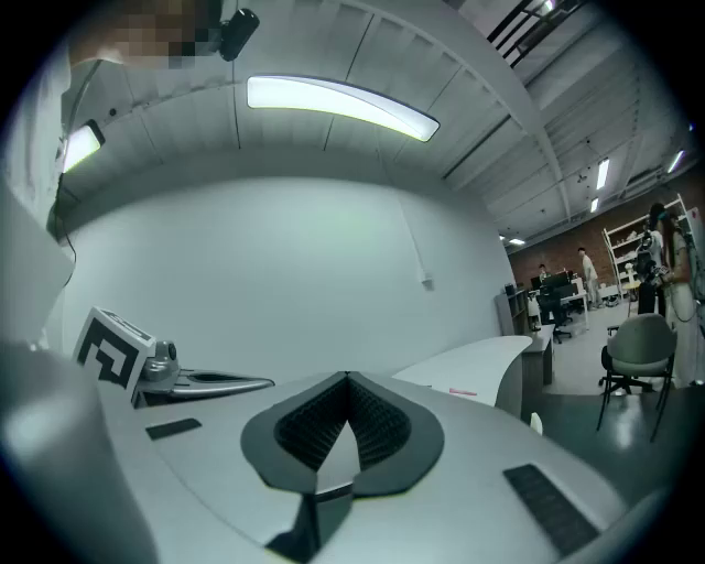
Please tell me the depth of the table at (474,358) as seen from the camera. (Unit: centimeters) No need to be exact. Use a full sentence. The table at (474,358) appears at a camera distance of 80 cm.
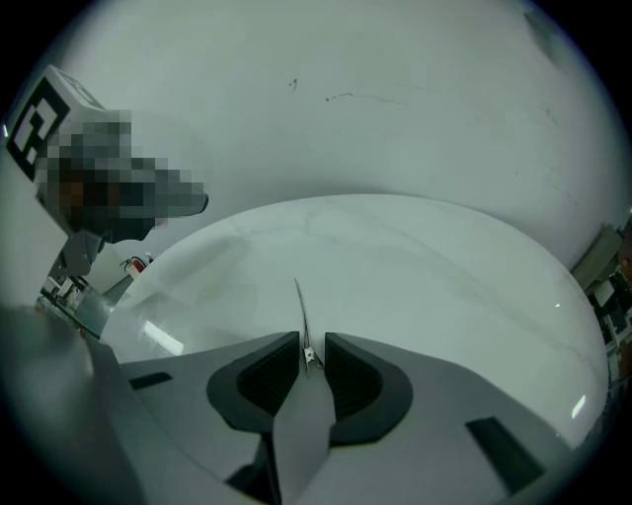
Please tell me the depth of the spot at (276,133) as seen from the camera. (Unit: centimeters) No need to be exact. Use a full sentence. The spot at (276,133) appears at a camera distance of 24 cm.
